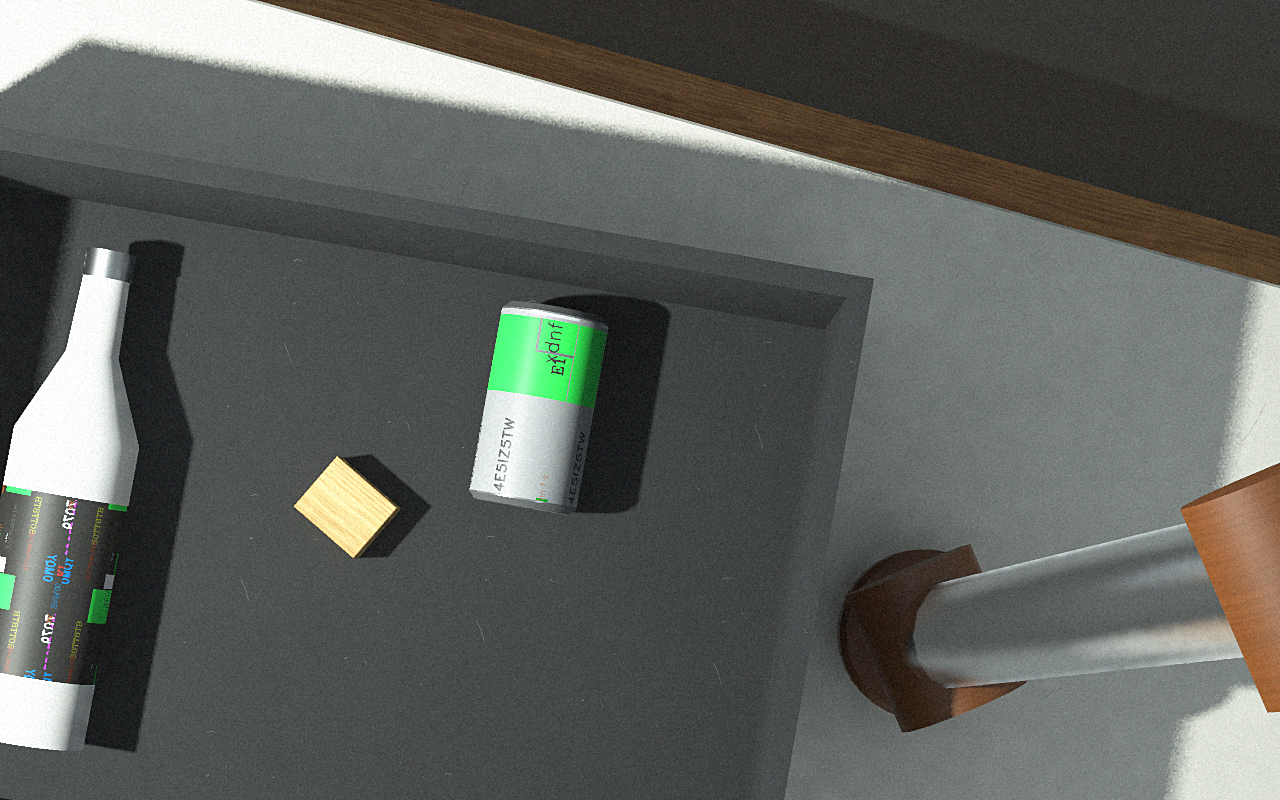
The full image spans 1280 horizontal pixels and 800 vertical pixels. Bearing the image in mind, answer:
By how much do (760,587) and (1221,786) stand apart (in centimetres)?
31.0

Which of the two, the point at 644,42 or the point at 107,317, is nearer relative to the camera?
the point at 107,317

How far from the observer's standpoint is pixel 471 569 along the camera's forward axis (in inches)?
69.42

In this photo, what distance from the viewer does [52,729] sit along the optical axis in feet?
5.555

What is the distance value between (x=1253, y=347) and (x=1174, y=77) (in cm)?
32.6

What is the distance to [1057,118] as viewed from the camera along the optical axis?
2301mm

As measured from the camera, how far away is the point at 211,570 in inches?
69.48

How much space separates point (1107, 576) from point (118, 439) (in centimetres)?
68.4

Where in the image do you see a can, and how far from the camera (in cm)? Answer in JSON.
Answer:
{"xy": [539, 407], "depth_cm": 170.2}

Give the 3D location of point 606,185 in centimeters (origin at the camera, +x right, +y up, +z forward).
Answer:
(-2.1, 13.4, 177.9)

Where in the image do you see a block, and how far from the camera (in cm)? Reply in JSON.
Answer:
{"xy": [347, 507], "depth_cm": 173.9}

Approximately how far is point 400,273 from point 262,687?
271 mm

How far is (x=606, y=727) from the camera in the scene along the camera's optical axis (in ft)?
5.765

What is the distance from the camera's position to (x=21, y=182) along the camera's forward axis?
173.4 centimetres

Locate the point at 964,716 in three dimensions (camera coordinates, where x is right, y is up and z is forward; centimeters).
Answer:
(20.1, -19.6, 175.8)

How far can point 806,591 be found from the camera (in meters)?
1.544

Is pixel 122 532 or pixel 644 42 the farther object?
pixel 644 42

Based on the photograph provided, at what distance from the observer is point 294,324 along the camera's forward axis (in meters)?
1.773
